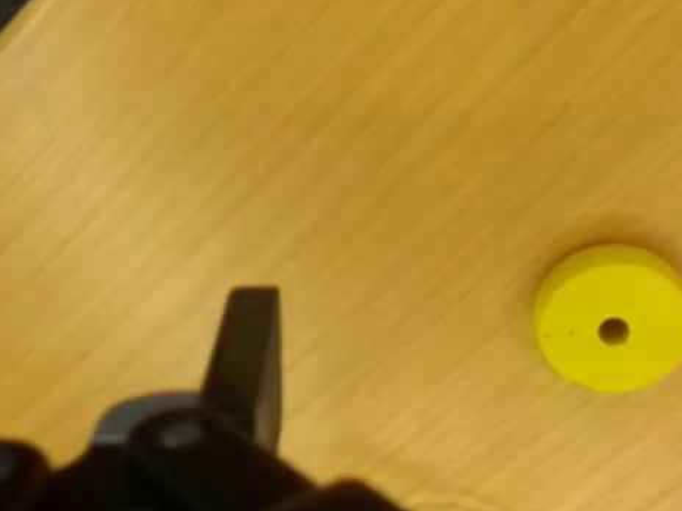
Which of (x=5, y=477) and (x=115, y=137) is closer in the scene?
(x=5, y=477)

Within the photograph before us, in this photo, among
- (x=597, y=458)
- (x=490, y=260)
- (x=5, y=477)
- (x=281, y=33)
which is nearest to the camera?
(x=5, y=477)

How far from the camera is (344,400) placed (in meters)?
0.284

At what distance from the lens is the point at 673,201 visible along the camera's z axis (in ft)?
0.815

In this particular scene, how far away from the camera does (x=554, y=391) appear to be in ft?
0.910

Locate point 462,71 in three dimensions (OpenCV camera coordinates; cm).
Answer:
(2.7, -4.1, 23.7)

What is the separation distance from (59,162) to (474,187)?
0.321 ft

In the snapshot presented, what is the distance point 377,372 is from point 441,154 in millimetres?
63

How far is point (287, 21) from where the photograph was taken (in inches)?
9.21

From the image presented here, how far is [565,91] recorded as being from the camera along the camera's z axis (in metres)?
0.237

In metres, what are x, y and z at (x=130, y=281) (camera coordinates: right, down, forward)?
(-0.052, 0.006, 0.271)

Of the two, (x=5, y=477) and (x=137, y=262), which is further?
(x=137, y=262)

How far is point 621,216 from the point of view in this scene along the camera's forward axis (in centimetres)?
25.1

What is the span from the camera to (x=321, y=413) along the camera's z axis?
287 mm

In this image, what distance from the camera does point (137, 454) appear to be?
11.4 cm

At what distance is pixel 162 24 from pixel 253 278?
2.65 inches

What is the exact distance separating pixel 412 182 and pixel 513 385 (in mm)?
63

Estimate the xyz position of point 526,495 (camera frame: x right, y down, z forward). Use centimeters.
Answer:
(5.0, 6.5, 29.5)

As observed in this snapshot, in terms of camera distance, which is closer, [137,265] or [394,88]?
[394,88]

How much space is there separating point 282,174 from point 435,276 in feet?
0.149

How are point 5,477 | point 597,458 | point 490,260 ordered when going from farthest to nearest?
point 597,458 → point 490,260 → point 5,477

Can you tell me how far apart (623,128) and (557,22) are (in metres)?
0.030

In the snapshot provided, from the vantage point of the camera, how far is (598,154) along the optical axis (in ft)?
0.800
